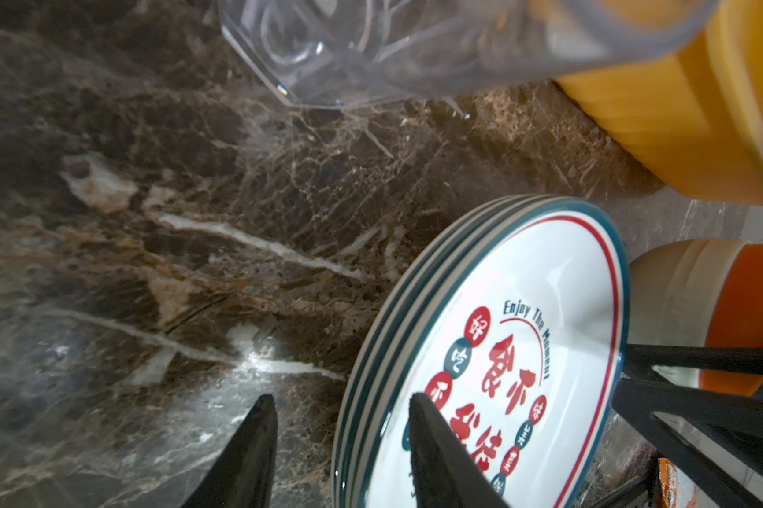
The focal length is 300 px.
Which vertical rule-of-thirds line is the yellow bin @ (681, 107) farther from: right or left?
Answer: left
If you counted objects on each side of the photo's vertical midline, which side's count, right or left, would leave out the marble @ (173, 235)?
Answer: right
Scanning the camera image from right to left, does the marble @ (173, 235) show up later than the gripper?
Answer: yes
